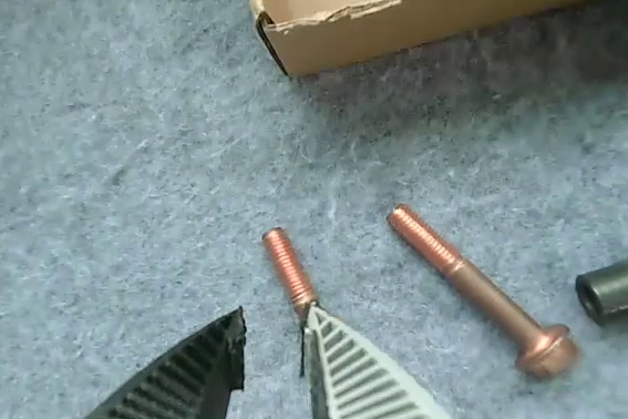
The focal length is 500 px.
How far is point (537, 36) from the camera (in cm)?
16.9
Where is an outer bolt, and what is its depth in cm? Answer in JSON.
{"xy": [287, 271], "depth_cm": 18.5}
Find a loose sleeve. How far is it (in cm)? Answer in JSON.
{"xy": [606, 292], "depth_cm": 15.4}
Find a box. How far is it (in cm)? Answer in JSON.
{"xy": [362, 30], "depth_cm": 14.8}
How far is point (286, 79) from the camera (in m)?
0.189
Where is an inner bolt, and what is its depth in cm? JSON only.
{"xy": [467, 292], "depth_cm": 16.8}
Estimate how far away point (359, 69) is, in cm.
18.2
